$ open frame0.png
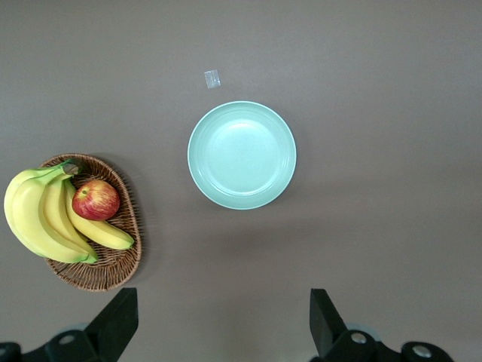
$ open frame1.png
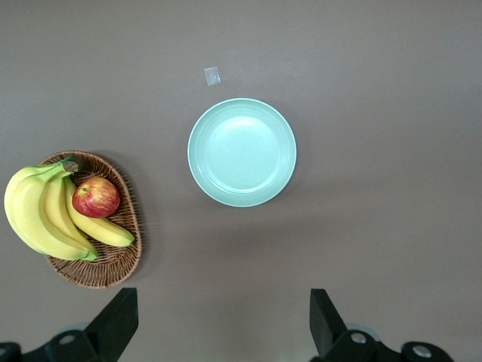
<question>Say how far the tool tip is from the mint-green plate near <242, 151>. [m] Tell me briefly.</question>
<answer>Around 0.403 meters, I'd say.</answer>
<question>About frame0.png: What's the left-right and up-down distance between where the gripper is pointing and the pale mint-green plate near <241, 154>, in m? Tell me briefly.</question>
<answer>Slide 0.006 meters right and 0.084 meters up.</answer>
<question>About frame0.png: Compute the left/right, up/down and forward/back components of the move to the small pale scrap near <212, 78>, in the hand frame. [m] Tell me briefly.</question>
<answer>0.047 meters left, 0.222 meters up and 0.386 meters forward to get there.</answer>
